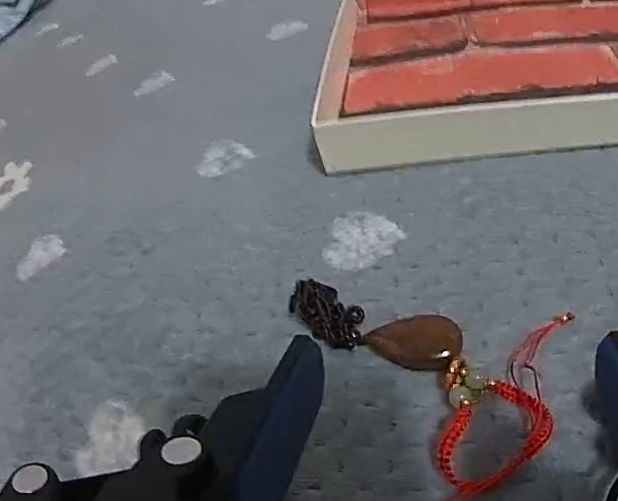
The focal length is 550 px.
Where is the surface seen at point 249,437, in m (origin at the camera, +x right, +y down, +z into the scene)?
(-0.011, 0.030, 0.086)

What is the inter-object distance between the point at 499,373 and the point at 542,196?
0.343 ft

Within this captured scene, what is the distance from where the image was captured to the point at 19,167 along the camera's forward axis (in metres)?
0.42

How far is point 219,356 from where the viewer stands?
23.6cm

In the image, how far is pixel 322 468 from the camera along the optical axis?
0.19 meters

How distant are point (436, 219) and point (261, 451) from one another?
0.20 meters

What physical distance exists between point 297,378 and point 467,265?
15.1cm

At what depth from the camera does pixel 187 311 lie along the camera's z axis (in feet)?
0.85

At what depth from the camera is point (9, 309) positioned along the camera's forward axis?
0.29m

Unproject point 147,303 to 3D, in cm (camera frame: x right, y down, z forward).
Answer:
(-8.3, 2.7, 27.0)

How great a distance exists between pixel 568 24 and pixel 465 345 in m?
0.31

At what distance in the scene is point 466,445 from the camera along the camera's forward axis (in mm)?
177

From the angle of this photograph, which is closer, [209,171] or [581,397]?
[581,397]

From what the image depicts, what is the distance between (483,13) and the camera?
0.41 m

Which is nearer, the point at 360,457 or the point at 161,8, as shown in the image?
the point at 360,457

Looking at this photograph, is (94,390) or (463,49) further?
(463,49)

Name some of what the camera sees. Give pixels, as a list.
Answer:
- red string bracelet [501, 423]

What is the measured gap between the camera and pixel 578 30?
36.2 cm
